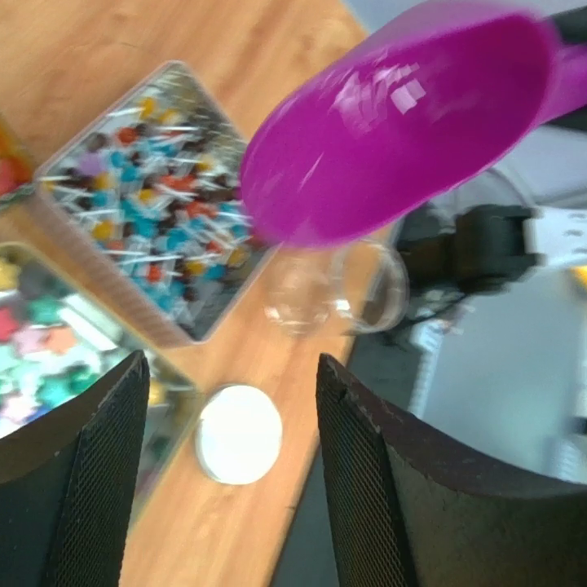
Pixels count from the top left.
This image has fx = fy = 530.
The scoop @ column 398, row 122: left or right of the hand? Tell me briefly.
Right!
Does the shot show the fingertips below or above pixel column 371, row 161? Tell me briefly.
In the shot, the fingertips are below pixel column 371, row 161.
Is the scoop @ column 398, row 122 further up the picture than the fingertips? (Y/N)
Y.
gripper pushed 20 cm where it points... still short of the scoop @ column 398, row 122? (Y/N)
N.
